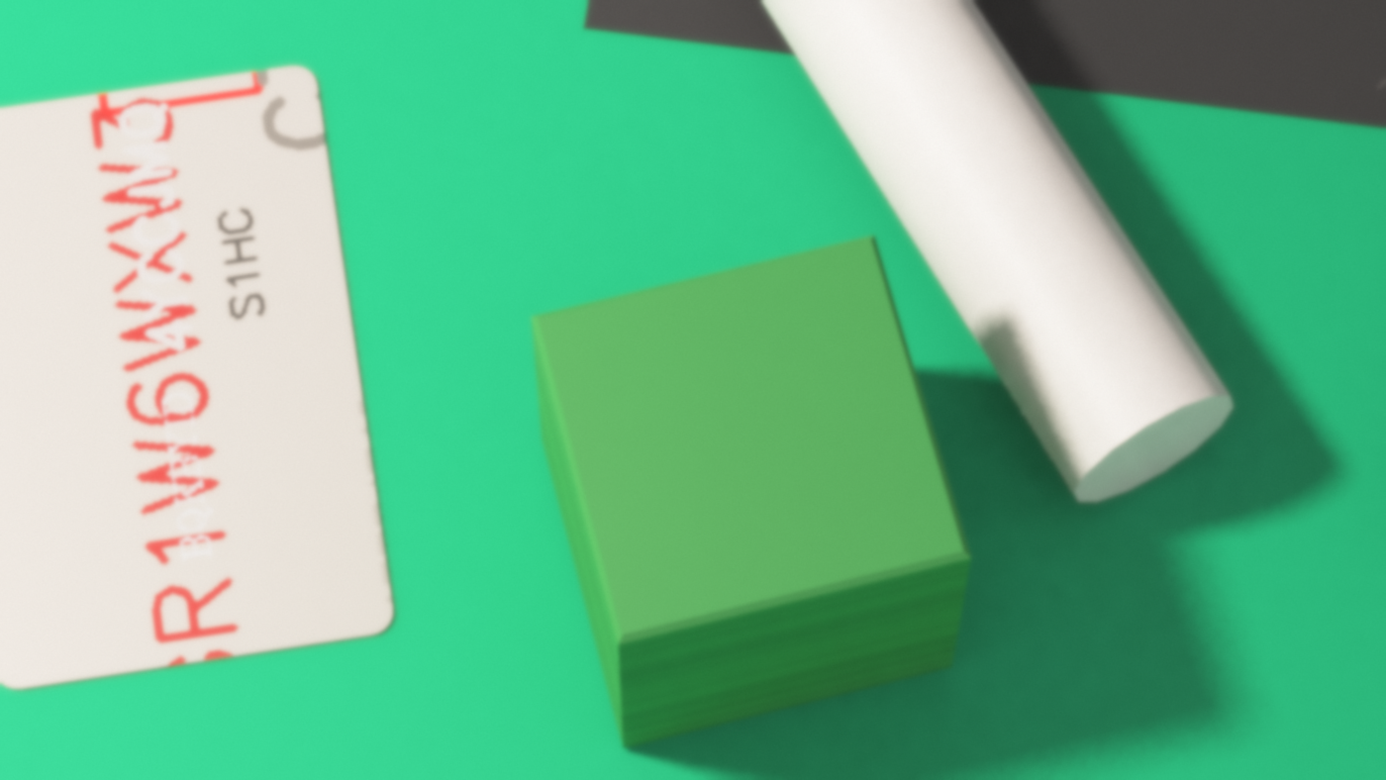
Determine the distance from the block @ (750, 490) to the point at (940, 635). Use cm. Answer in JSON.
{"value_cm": 4.0}
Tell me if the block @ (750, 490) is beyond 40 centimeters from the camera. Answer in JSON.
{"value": true}
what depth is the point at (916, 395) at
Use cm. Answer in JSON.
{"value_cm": 56.7}
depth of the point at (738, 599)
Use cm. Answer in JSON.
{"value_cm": 55.6}
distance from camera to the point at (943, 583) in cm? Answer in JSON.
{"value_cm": 56.6}
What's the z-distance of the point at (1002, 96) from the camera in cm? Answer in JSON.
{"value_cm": 60.6}
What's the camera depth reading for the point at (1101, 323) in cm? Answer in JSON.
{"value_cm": 59.2}
